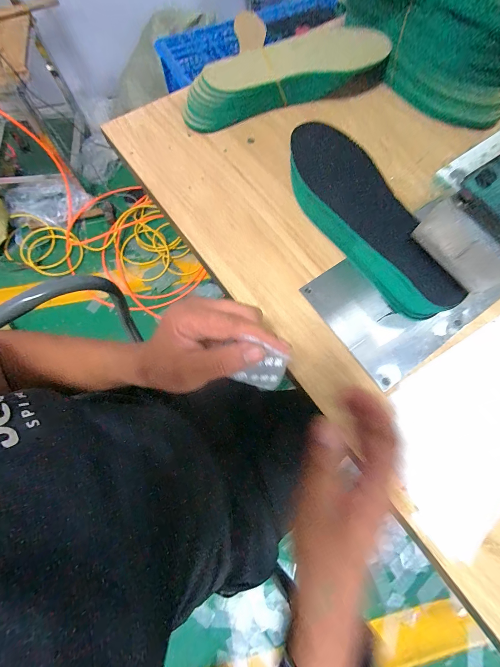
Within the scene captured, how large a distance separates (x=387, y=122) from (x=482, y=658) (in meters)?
1.48

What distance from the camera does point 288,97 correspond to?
0.38 m

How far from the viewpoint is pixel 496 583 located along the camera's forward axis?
0.23m

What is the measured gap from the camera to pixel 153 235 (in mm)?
1256

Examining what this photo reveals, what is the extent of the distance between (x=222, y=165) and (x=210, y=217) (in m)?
0.08

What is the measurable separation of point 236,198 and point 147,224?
3.510 feet

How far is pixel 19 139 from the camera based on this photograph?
62.87 inches

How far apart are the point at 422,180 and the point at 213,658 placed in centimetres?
129.6

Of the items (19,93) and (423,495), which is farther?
(19,93)

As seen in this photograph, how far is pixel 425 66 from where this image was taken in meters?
0.38

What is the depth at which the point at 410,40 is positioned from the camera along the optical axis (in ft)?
1.20

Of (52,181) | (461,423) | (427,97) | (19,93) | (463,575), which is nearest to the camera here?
(463,575)

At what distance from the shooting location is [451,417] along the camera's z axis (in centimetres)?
27.4

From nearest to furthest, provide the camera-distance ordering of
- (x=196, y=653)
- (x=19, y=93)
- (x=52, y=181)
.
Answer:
(x=196, y=653), (x=19, y=93), (x=52, y=181)

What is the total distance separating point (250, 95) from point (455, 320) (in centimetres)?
38.6

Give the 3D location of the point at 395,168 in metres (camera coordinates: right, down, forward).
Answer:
(0.200, -0.228, 0.368)

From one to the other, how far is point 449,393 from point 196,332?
0.27 metres

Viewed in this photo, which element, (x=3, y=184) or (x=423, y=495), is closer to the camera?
(x=423, y=495)

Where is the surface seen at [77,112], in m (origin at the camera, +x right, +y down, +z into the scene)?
(-0.873, -1.120, 1.354)

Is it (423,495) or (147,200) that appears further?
(147,200)

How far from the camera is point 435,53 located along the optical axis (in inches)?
14.42

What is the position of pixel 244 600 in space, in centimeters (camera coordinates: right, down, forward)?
(-1.9, 85.0, 85.1)

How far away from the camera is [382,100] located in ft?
1.35
